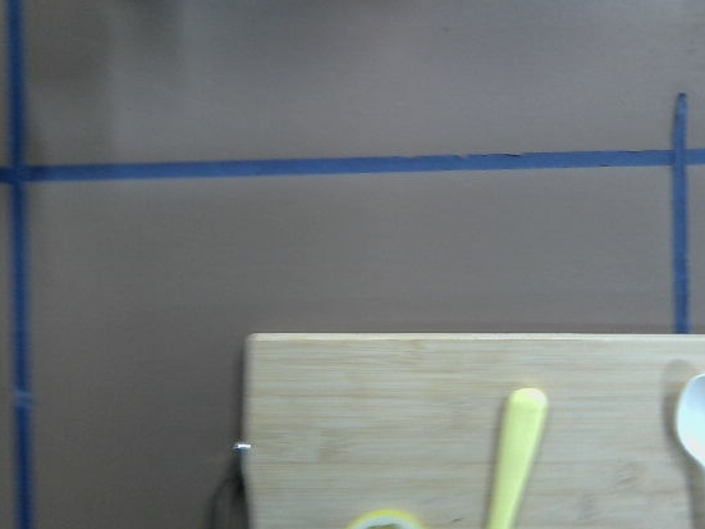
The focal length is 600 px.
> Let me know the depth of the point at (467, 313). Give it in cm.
36.3 centimeters.
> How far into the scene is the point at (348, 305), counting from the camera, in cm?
36.4 centimeters.
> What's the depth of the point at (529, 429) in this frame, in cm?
34.0 centimeters.
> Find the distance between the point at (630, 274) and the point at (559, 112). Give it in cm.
10.9 centimeters.
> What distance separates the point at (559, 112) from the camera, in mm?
364 millimeters.
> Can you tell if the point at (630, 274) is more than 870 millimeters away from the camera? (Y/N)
N.
